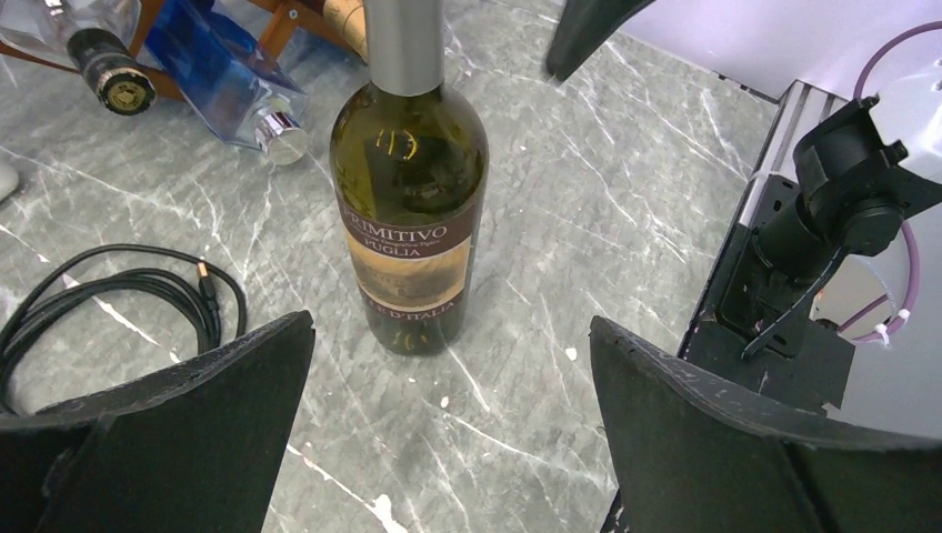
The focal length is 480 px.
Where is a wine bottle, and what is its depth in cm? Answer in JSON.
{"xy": [407, 136], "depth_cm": 18.9}
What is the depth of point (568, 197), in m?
0.457
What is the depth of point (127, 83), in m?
0.264
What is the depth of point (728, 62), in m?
0.609
